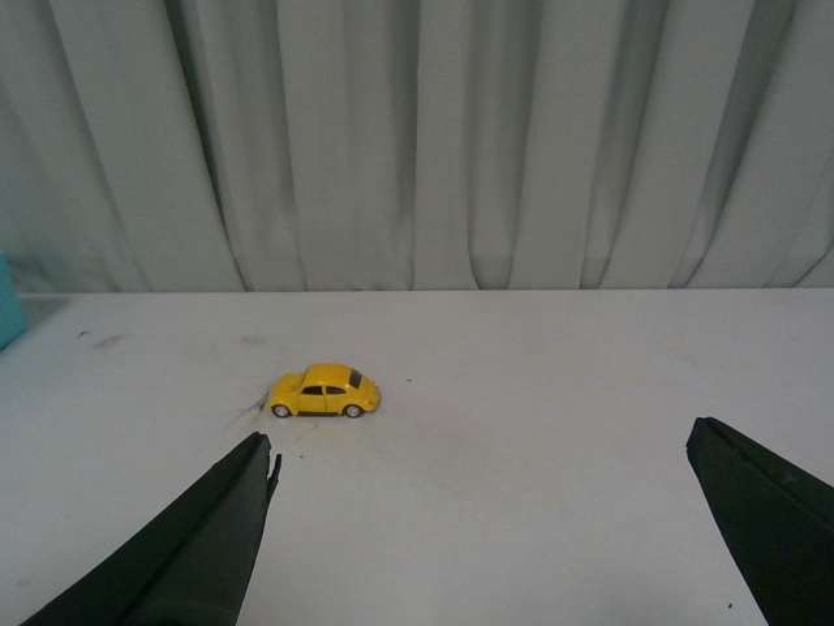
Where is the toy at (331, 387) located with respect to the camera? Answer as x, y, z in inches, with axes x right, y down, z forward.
(-2.9, 2.3, 17.7)
